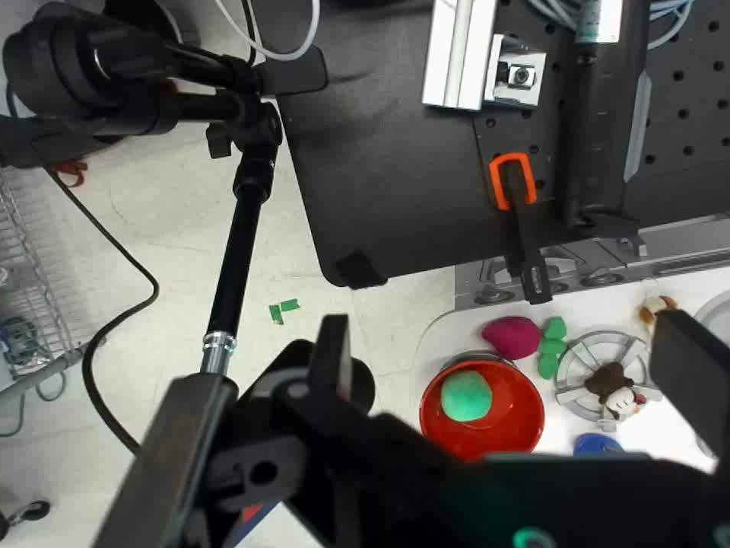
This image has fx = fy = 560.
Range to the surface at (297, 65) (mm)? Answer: 424mm
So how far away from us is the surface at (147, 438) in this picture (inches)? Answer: 4.0in
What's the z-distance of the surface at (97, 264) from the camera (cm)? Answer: 140.8cm
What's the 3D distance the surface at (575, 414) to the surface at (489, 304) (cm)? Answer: 20.2cm
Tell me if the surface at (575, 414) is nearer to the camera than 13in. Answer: no
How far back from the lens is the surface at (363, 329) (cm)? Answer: 132.2cm
